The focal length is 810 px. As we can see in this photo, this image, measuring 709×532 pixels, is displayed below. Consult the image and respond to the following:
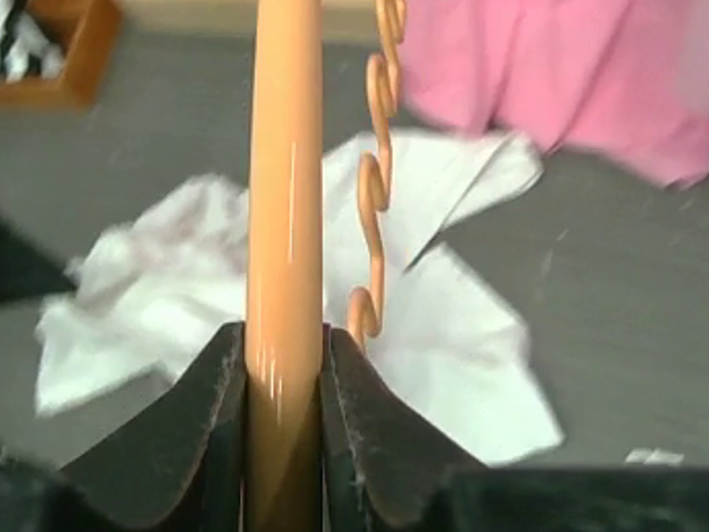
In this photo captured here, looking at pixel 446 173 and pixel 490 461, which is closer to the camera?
pixel 490 461

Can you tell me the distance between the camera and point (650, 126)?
0.591 metres

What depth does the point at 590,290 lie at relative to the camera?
58.6 cm

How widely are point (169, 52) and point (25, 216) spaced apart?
0.721 ft

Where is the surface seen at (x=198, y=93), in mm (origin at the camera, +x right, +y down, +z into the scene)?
(-152, -167, 768)

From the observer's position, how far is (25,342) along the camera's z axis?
0.729 m

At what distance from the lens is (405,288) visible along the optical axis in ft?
2.053

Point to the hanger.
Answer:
[282, 46]

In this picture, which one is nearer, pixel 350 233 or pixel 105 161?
pixel 350 233

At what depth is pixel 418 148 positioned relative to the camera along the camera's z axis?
26.08 inches

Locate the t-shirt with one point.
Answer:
(245, 296)

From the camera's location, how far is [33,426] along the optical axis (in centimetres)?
69.4

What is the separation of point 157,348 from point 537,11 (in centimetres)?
39.3

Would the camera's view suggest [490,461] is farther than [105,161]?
No

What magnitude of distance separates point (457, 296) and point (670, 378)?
0.508 ft

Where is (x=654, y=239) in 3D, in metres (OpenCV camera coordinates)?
(0.211, -0.019, 0.585)

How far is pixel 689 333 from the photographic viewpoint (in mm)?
556

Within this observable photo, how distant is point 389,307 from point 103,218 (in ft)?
0.991

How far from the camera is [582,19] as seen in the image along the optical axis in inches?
23.16
